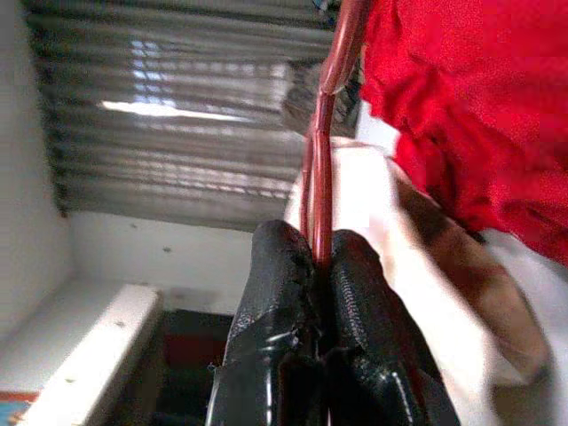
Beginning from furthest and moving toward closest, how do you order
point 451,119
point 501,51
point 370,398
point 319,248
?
point 451,119 > point 501,51 > point 319,248 > point 370,398

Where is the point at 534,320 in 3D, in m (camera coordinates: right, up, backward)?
(0.130, -0.057, -0.184)

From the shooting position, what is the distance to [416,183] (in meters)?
0.289

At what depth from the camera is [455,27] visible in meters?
0.162

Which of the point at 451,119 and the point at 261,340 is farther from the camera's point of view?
the point at 451,119

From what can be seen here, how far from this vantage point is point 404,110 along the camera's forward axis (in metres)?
0.276

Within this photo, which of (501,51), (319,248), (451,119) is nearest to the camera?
(319,248)

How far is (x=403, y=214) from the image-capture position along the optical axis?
0.799ft

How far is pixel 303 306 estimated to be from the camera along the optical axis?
0.063 metres

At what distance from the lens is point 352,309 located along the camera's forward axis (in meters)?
0.065

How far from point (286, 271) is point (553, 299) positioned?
6.63 inches

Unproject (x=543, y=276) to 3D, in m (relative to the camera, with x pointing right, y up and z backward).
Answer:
(0.132, -0.034, -0.181)

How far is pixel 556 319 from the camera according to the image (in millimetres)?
168

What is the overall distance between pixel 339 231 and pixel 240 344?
43 millimetres

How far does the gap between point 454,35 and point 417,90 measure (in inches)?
3.75

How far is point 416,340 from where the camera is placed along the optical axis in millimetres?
63

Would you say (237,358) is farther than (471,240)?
No

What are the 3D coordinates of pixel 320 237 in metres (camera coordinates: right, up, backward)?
(0.008, -0.006, -0.079)

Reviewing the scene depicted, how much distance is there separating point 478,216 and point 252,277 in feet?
0.664

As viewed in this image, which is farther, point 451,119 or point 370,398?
point 451,119

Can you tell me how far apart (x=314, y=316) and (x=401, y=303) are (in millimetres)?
19

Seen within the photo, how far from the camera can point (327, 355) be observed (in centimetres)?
6.2

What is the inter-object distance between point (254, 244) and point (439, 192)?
0.690 ft
